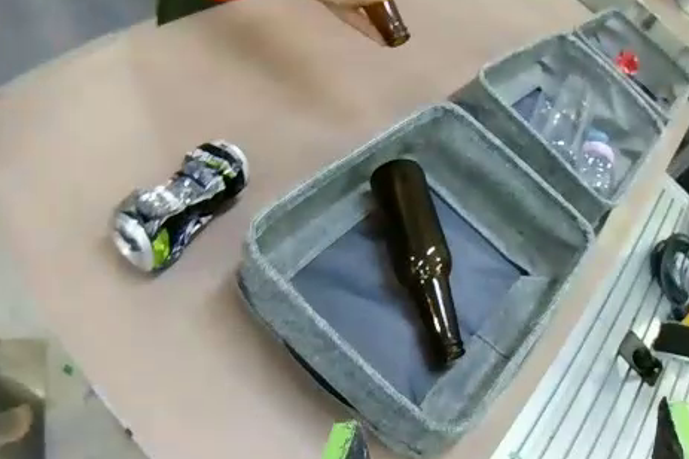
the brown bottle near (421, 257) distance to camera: 47.8 centimeters
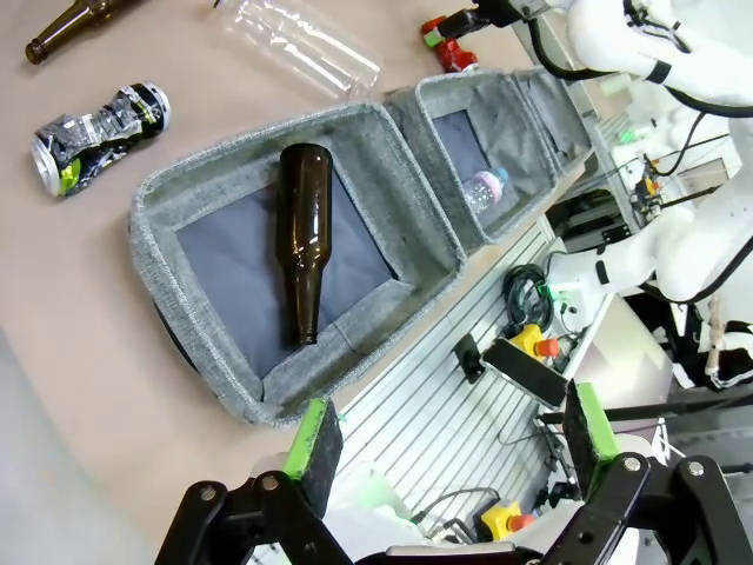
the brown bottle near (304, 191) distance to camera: 39.9 centimeters
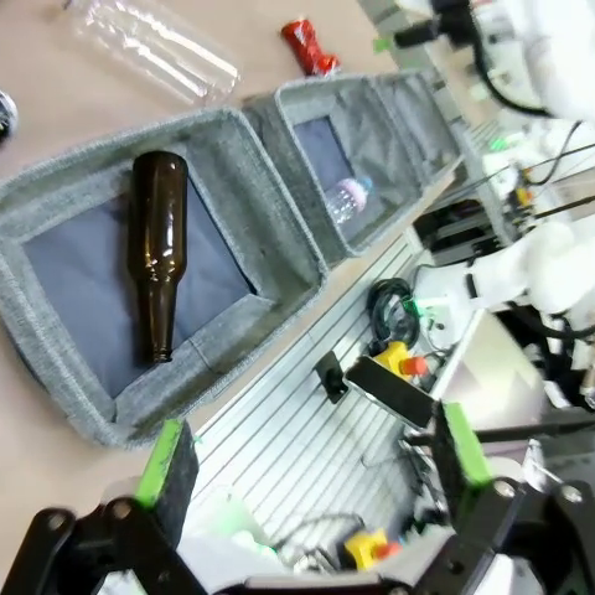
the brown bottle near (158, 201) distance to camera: 39.9 centimeters
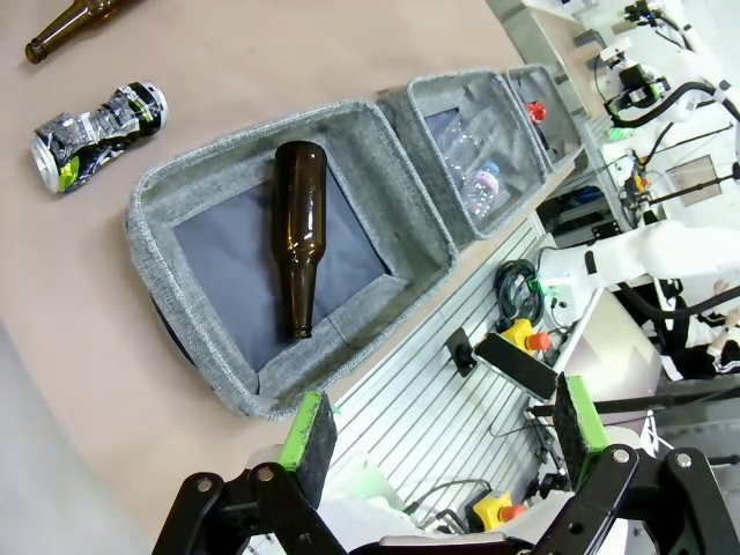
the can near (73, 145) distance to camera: 27.4 centimeters
